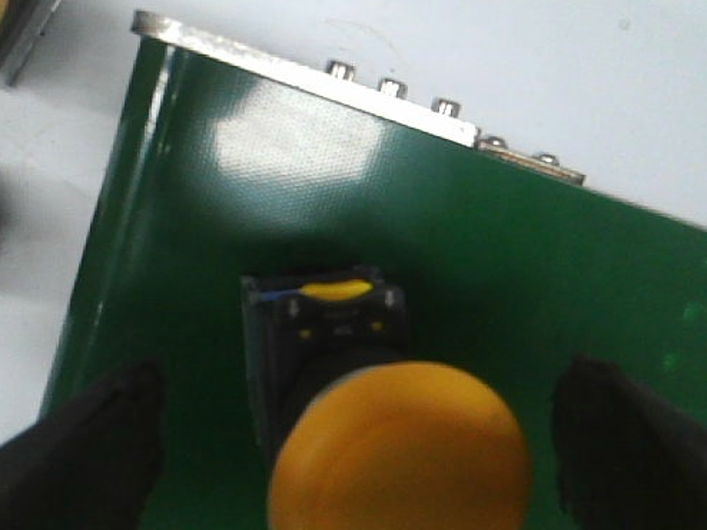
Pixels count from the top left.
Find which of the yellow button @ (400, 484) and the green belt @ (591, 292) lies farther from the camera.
green belt

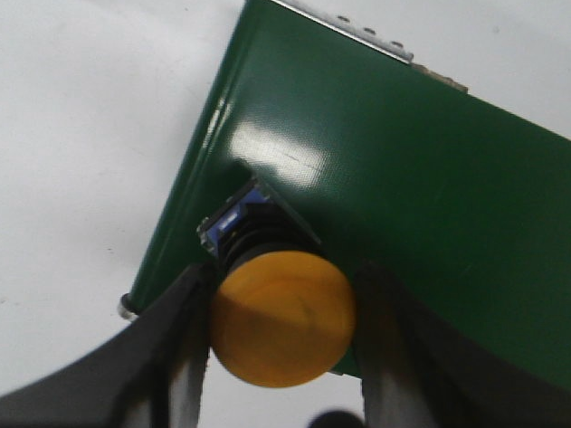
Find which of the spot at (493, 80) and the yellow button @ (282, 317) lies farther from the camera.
spot at (493, 80)

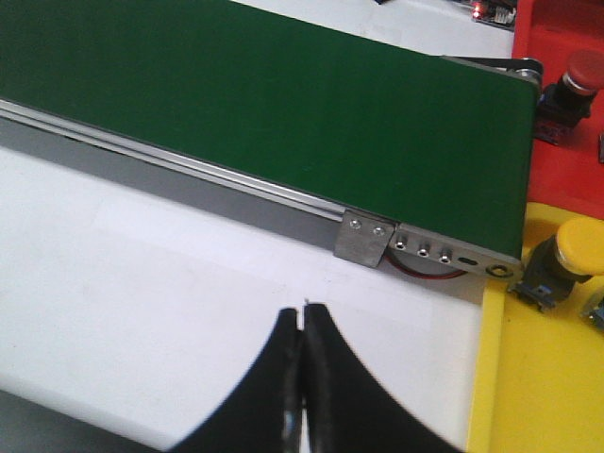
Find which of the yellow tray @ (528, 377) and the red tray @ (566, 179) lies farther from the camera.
red tray

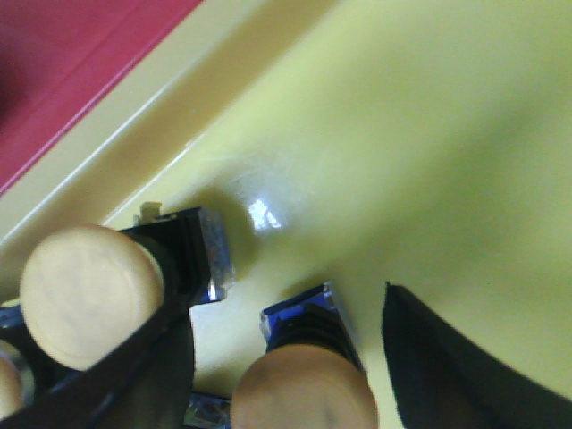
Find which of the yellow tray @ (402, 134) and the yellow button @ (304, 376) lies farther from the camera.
yellow tray

